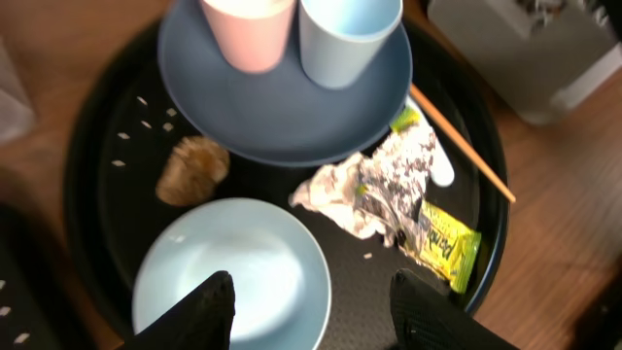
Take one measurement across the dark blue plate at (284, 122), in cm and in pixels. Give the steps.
Actual size ≈ 18.3 cm
Edge pixels: (161, 73), (402, 103)
Size in pixels = √((402 - 161)² + (103 - 73)²) = 243 px
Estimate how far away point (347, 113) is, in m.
0.281
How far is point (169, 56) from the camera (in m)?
0.242
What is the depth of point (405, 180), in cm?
24.7
